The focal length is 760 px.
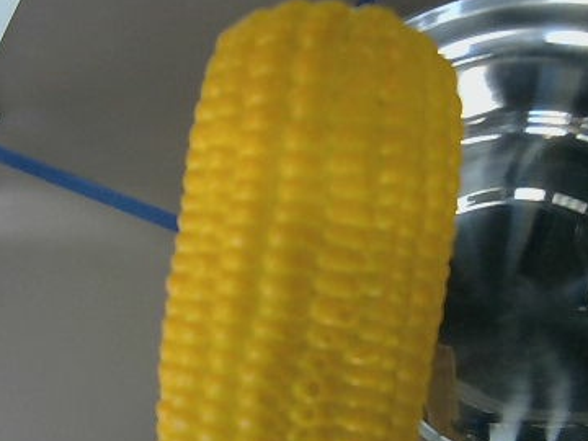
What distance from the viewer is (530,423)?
1.165 ft

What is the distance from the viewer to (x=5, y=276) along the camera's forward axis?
46.5cm

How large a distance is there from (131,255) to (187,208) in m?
0.330

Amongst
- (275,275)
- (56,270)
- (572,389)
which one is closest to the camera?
(275,275)

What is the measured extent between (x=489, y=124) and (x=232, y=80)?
0.253 meters

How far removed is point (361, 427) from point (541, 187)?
27.5 cm

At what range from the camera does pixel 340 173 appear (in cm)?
12.3

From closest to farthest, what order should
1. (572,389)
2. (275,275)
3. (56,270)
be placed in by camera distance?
(275,275) < (572,389) < (56,270)

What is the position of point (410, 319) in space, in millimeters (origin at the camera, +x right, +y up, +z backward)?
(19, -16, -126)

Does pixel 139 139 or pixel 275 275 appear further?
pixel 139 139

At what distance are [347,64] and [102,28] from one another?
0.411 metres

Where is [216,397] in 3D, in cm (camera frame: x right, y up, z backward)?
(-1.3, -2.9, -12.1)

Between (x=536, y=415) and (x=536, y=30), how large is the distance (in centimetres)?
17.0

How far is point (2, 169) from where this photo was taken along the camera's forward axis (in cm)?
48.8

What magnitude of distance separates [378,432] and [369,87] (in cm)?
5.6

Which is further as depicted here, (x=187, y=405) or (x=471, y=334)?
(x=471, y=334)

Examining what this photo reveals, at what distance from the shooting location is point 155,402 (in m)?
0.425

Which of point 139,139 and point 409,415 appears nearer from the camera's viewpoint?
point 409,415

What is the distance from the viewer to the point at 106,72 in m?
0.492

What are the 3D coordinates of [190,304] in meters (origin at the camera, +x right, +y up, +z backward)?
(-0.018, -0.014, -0.127)

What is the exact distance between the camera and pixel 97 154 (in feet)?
1.565

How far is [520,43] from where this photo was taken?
32.0 centimetres

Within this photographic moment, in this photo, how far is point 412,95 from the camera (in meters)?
0.129
